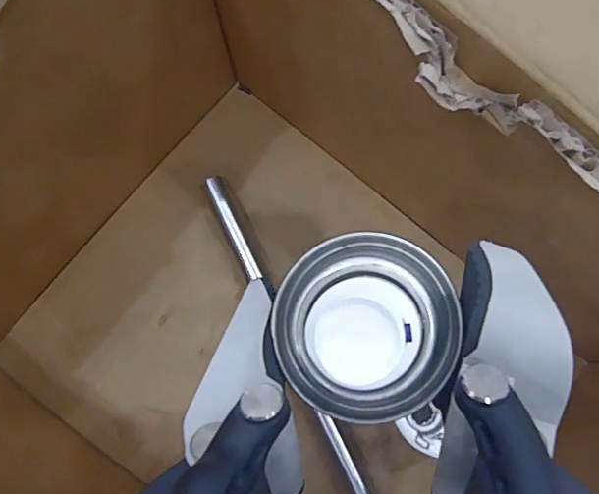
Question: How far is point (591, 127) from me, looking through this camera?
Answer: 14.3cm

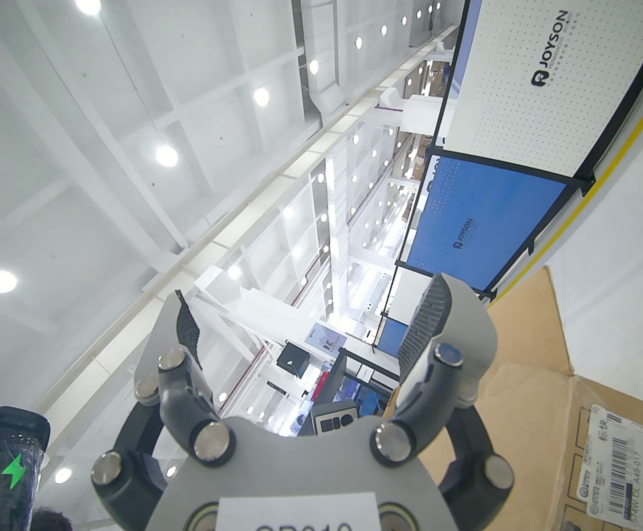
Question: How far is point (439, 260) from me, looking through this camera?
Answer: 269.9cm

